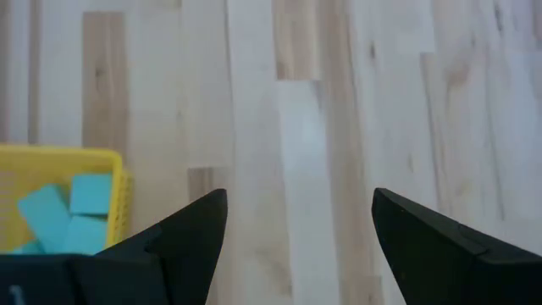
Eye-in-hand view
### Along the viewing direction, how far away is pixel column 220, row 38 in centimetres? Round it.
27 cm, roughly.

### I need to know if pixel column 250, row 185 is closer than 10 cm to the camera. Return a boolean.
false

### depth of pixel column 323, row 187
In centimetres, please. Round it.
Somewhere near 26 cm.

### Calculate the distance from pixel column 345, row 94 to pixel column 20, row 197. In centimetres, please. Round it.
Close to 30 cm.

### Camera-to-pixel column 61, row 41 range in centimetres? Round it.
Close to 25 cm.

### Find the depth of pixel column 20, row 197. In centimetres, please. Round it.
That's 23 cm.

### Length of the straight line joining pixel column 220, row 38 and pixel column 61, row 41 in centimetres? Round it.
approx 14 cm

